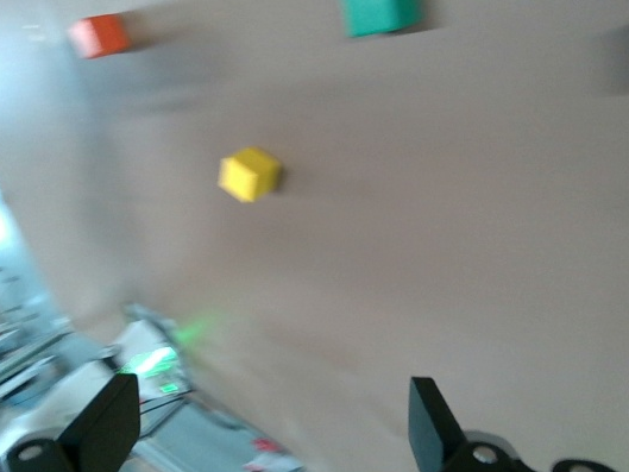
Quick one: depth of the spot at x=505, y=314?
51.9 centimeters.

How far back from the lens is the spot at x=510, y=258?
48.3 centimeters.

Tell me which of the spot at x=212, y=181 and the spot at x=605, y=351 sits nearer to the lens.
The spot at x=605, y=351.

